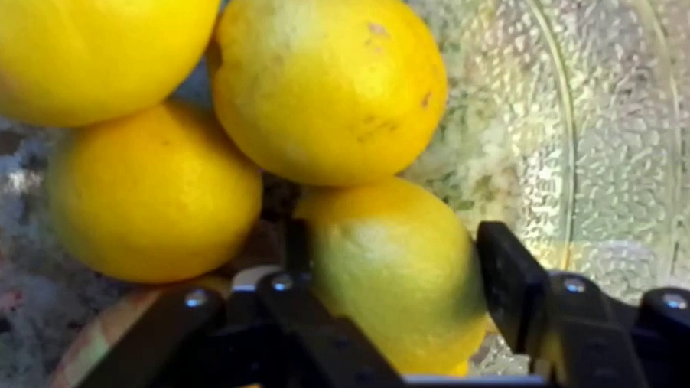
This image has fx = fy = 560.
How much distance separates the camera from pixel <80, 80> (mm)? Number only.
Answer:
111
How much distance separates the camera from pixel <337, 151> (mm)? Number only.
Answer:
137
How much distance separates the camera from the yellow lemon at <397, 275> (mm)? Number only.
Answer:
151
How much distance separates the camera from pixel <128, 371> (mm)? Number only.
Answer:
91
